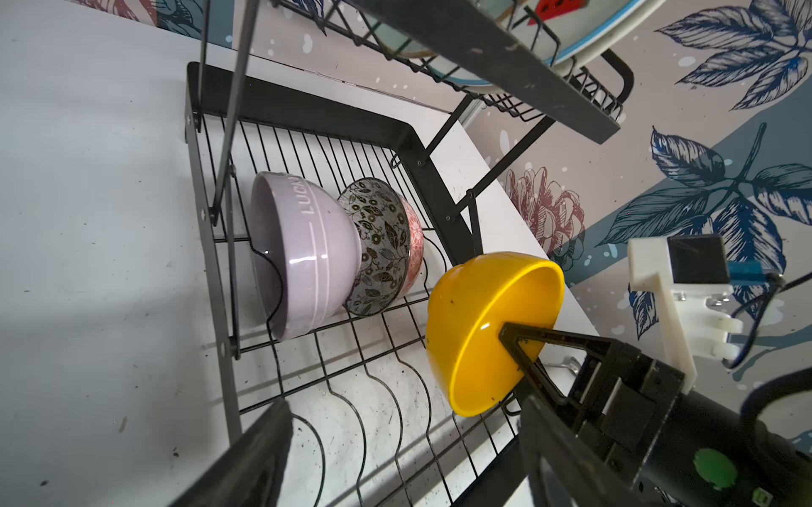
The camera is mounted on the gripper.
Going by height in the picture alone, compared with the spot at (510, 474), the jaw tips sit higher.
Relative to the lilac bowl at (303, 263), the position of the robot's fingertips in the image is lower.
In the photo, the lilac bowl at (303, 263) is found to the left of the gripper.
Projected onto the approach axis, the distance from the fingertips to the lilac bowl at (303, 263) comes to 0.086 m.
